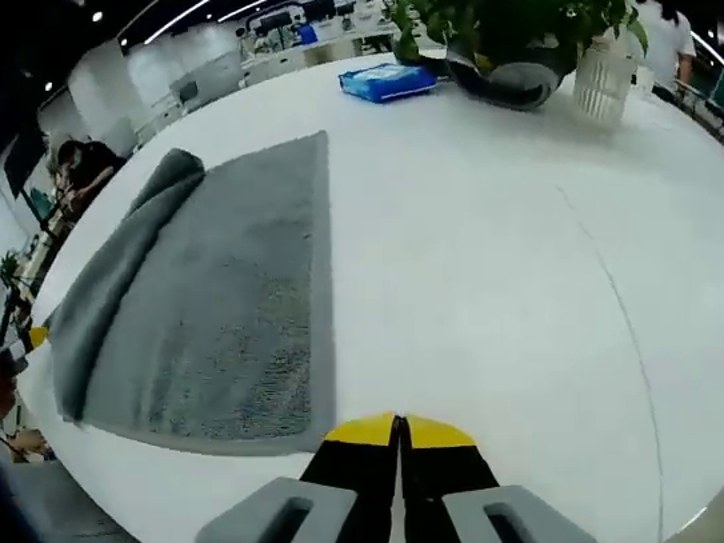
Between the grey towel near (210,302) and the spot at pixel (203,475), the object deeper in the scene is the grey towel near (210,302).
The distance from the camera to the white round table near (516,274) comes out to 15 cm.
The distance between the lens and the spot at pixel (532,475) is 8 cm.
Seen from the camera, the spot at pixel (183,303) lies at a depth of 19 cm.
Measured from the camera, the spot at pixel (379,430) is 9 cm away.
